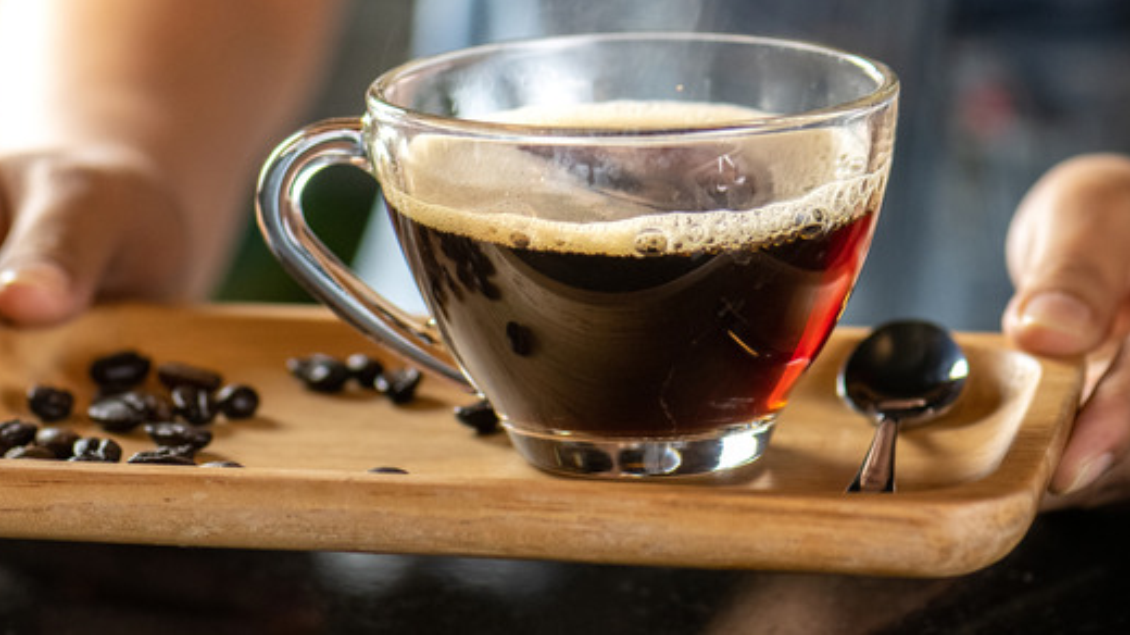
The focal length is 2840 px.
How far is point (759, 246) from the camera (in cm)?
48.9
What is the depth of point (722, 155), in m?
0.483
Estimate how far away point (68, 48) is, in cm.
76.1
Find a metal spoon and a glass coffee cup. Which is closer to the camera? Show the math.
Metal spoon: pixel (900, 388), depth ≈ 54.3 cm
Glass coffee cup: pixel (609, 233), depth ≈ 48.6 cm
Depths: 48.6 < 54.3
Answer: glass coffee cup
